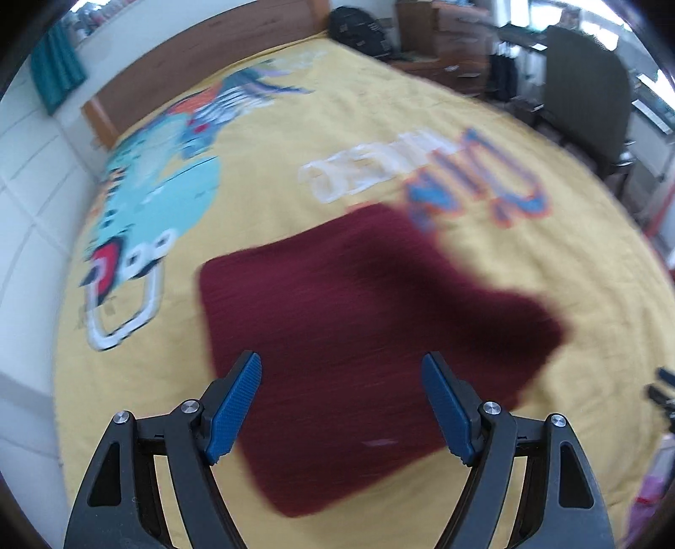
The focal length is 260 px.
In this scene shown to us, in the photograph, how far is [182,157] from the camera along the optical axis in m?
0.60

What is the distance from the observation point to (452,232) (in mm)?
276

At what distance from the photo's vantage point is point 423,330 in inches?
7.84

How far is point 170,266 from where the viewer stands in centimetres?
35.0

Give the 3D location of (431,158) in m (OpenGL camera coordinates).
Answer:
(0.148, 0.200, -0.357)

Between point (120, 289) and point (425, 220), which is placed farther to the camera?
point (120, 289)

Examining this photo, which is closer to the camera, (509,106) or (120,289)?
(120,289)

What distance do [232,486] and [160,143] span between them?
1.12 m

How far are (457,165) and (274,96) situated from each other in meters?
0.72

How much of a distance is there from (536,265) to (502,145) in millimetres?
283

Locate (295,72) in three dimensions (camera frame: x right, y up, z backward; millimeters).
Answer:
(-176, 868, -783)

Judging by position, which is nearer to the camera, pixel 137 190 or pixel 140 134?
pixel 137 190

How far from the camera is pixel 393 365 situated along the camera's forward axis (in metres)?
0.19

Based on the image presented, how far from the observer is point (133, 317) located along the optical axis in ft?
1.05

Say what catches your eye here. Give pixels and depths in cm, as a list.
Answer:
- maroon knit garment [358,338]: 20.6 cm

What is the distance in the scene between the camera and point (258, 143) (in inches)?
19.69

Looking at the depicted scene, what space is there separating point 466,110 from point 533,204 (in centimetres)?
34.8

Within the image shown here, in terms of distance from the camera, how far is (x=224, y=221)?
369 mm
